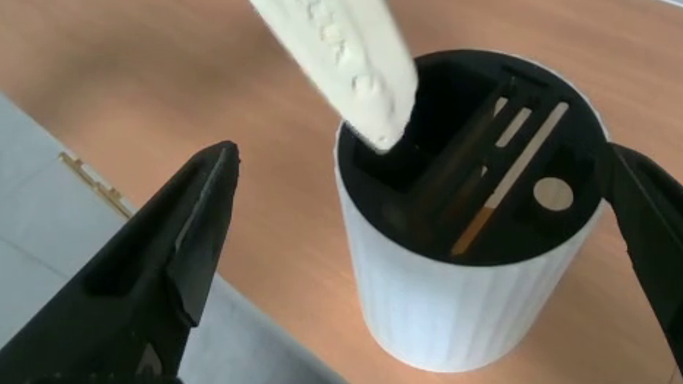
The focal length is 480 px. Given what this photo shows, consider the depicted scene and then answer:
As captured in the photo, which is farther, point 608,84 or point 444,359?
point 608,84

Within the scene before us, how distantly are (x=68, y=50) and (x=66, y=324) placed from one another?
72.1 cm

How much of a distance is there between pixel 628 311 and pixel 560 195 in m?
0.229

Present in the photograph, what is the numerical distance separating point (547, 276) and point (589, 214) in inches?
1.60

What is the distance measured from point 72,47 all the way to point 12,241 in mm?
672

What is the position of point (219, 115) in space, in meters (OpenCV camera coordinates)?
(-0.141, -0.091, 0.573)

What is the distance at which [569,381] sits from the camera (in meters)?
0.372

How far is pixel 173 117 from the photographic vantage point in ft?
1.907

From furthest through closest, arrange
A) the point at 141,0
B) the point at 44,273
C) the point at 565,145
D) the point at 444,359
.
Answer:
the point at 44,273
the point at 141,0
the point at 444,359
the point at 565,145

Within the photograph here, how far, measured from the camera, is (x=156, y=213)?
0.311 ft

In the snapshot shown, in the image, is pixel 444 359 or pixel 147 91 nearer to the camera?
pixel 444 359

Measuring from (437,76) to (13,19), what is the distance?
725mm

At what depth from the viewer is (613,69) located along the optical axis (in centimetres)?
53.8

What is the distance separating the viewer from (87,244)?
51.41 inches

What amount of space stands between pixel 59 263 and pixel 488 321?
50.16 inches

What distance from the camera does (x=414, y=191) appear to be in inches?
9.69

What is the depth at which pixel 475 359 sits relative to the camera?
35.4cm

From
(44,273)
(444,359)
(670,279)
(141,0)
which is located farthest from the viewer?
(44,273)

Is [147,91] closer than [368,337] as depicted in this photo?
No

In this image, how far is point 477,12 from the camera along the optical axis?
62.4 centimetres

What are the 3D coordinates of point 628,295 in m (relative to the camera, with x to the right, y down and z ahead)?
(0.247, 0.089, 0.400)

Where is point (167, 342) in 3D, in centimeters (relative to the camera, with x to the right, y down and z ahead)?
(-3.0, 2.6, 8.9)

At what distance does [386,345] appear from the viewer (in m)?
0.387
